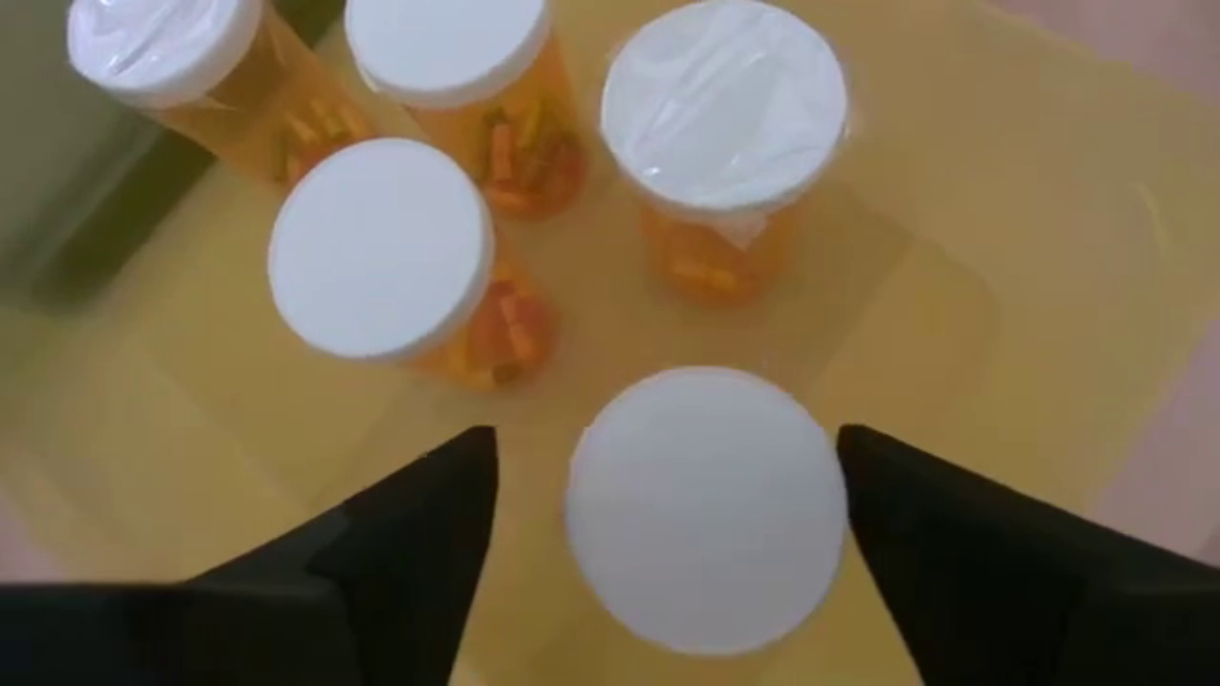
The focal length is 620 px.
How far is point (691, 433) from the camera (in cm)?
9.6
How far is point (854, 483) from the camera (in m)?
0.10
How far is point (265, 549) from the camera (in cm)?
6.5
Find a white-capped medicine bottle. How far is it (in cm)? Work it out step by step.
Location: (706, 505)
Edge pixels: (565, 510), (847, 510)
Size in pixels = 847 − 565 = 282 px
Actual size ≈ 4.3 cm
Depth = focal length × actual size ÷ size in pixels = 620 × 4.3 ÷ 282 = 9.5 cm
